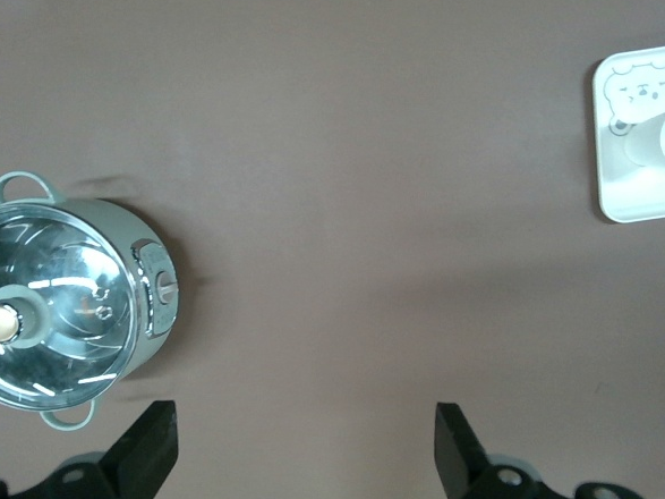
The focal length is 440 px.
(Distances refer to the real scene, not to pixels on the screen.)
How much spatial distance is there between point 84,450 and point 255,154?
0.52m

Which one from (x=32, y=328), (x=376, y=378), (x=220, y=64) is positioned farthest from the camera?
(x=376, y=378)

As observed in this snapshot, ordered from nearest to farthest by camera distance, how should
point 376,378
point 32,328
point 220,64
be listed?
point 32,328 → point 220,64 → point 376,378

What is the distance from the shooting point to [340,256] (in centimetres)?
61.7

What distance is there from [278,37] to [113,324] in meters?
0.42

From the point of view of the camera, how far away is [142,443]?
123mm

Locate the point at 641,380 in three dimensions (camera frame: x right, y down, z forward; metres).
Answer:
(0.450, 0.191, 0.628)

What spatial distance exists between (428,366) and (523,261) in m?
0.20

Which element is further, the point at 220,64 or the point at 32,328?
the point at 220,64

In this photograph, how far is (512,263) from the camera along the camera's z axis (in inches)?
24.15

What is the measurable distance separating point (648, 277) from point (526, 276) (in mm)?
173

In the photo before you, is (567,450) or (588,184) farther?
(567,450)

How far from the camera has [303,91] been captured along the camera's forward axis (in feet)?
1.95

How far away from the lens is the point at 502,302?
0.62 meters

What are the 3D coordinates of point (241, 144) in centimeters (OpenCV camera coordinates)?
(-12.4, -14.3, 60.2)

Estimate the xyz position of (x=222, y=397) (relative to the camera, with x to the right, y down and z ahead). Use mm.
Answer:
(-162, 219, 642)

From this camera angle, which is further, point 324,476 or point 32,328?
point 324,476

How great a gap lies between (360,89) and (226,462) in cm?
57.5

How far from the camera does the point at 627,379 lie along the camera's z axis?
628mm

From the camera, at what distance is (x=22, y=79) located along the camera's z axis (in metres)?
0.60

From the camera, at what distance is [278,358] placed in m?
0.63

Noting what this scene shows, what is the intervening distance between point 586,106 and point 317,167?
37.0cm

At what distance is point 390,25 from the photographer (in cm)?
58.2
